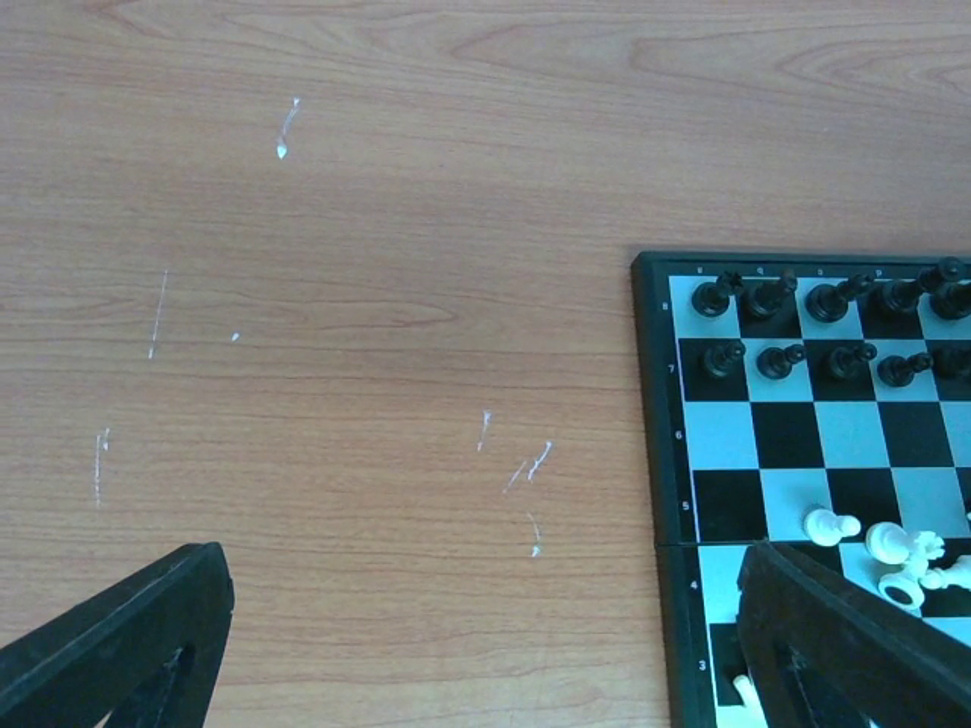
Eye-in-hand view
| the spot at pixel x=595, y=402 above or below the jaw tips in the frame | above |
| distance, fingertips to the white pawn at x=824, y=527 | 8.7 inches |
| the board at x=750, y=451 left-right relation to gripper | right |
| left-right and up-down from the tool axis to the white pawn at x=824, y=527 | 5.8 inches to the right, 3.9 inches down |
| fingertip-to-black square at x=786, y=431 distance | 9.0 inches |
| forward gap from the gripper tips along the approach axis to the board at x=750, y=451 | 6.3 inches |
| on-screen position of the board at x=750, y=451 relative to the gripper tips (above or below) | above |
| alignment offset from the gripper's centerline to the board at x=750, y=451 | 4.8 inches to the right, 3.1 inches down |
